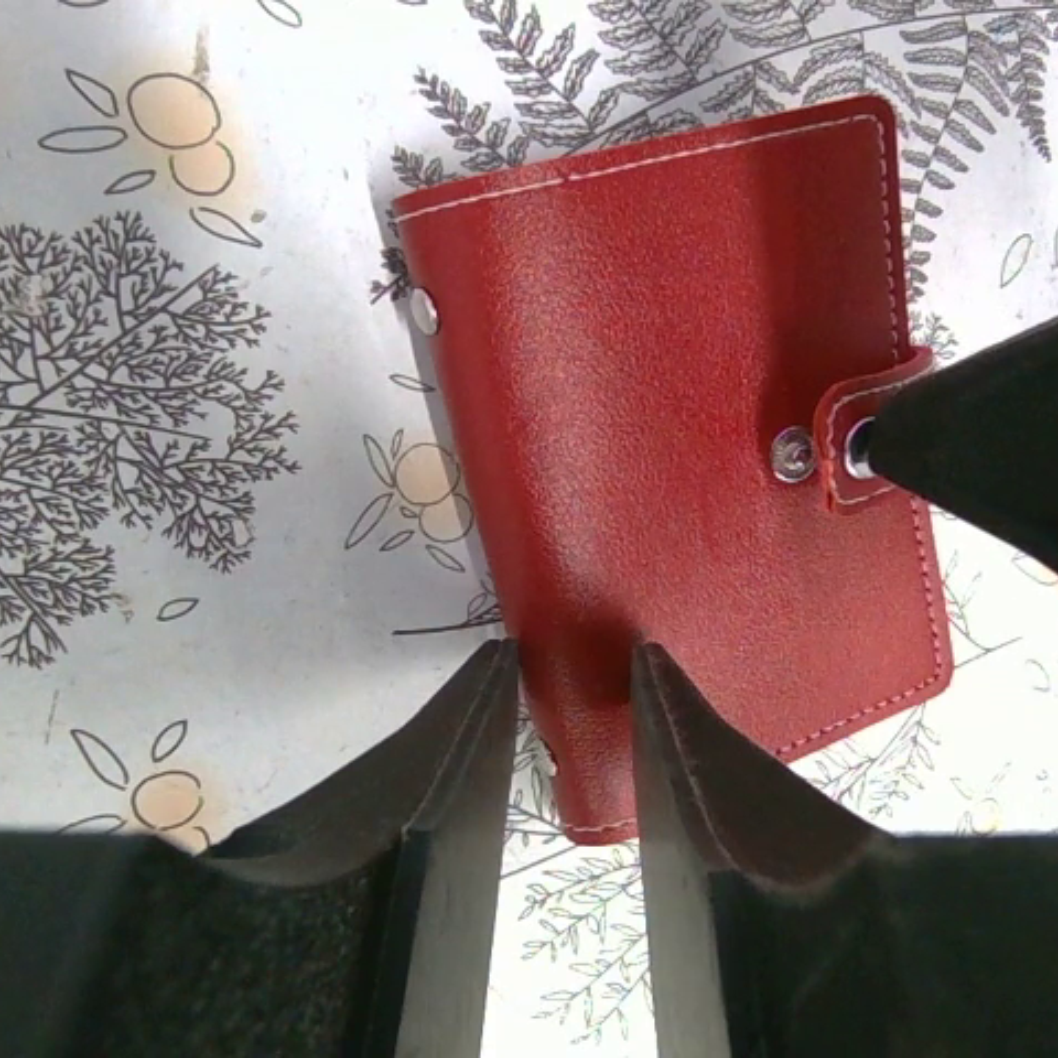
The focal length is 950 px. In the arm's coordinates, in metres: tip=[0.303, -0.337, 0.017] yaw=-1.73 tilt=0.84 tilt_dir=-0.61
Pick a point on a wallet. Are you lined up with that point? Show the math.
Wallet: at (657, 281)
Where the gripper would land if lowered straight down: (574, 658)
Error right in the picture: about 0.009 m
Error up in the picture: about 0.057 m
Picture right, in the arm's axes = (cos(yaw), sin(yaw)) = (cos(-1.73), sin(-1.73)) = (-0.159, -0.987)
Picture up, in the arm's axes = (-sin(yaw), cos(yaw)) = (0.987, -0.159)
Move = error right * picture right + error up * picture up = 0.009 * (-0.159, -0.987) + 0.057 * (0.987, -0.159) = (0.055, -0.018) m
Target = tip + move = (0.303, -0.337) + (0.055, -0.018) = (0.358, -0.355) m
Distance to move = sqrt(0.055^2 + (-0.018)^2) = 0.058 m
Lined up (within 0.02 m)? 0.058 >= 0.02, so no
